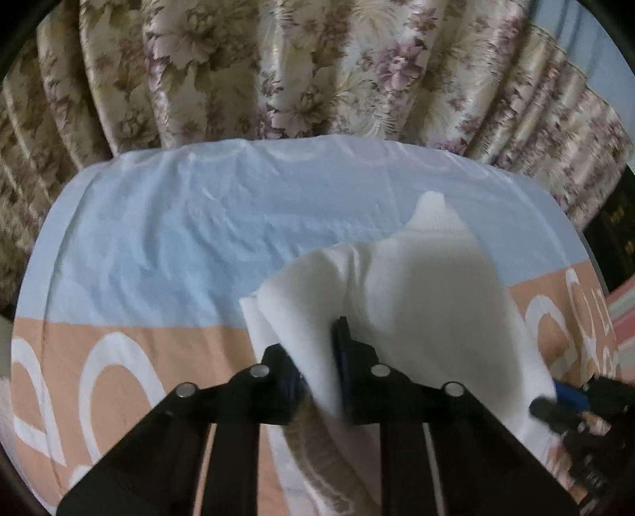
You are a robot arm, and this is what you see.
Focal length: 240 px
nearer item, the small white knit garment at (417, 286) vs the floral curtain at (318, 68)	The small white knit garment
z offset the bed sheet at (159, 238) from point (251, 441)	13.8 centimetres
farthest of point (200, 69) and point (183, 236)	Point (200, 69)
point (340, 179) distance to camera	25.8 centimetres
